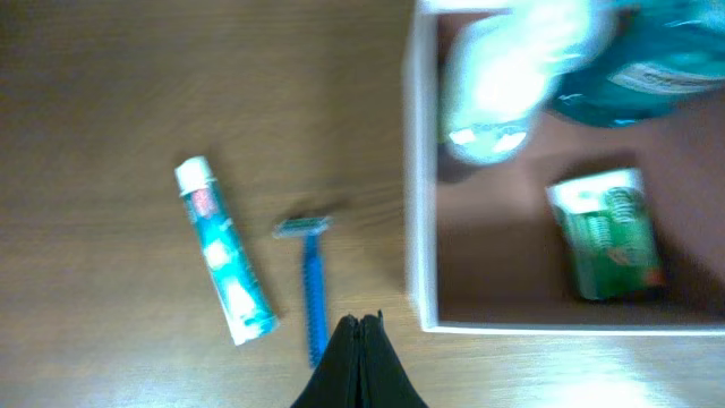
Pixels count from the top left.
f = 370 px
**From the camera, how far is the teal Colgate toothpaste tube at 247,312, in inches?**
11.1

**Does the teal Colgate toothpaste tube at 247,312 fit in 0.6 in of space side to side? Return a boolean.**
False

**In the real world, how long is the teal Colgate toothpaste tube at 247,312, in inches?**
5.8

